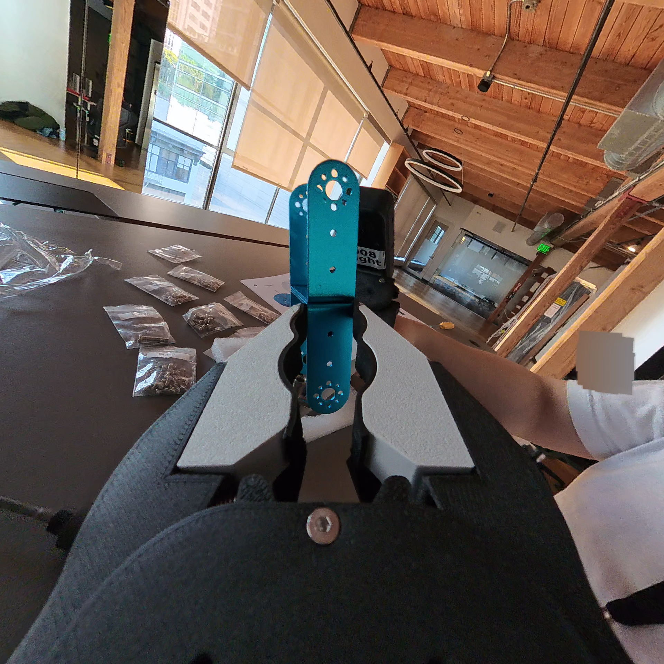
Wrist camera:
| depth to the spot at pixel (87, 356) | 19.7cm |
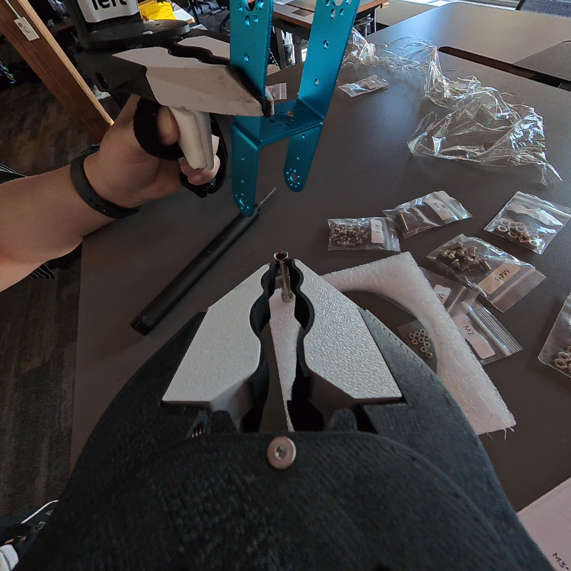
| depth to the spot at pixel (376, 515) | 4.2cm |
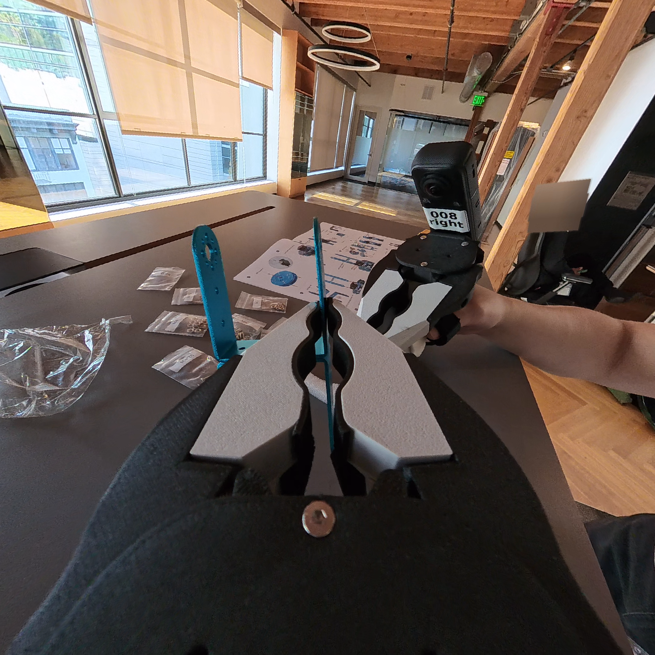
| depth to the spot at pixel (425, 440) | 6.8cm |
